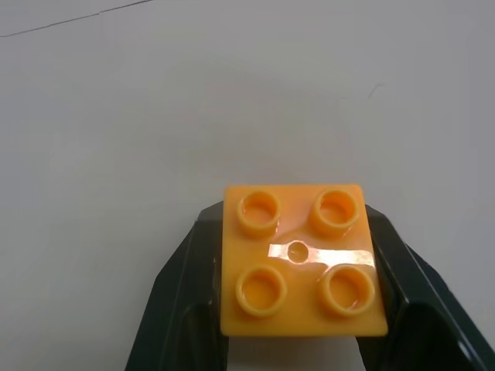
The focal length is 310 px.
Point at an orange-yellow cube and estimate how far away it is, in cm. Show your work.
Location: (302, 259)
Edge pixels: (222, 260), (374, 260)
Size in pixels = 374 - 222 = 152 px
Physical size ~ 3.4 cm
Distance from the camera = focal length * physical size / size in pixels = 310 * 3.4 / 152 = 6.9 cm
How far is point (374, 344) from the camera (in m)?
0.07
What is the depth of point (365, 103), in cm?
12.6
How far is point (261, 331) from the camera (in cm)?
6.2
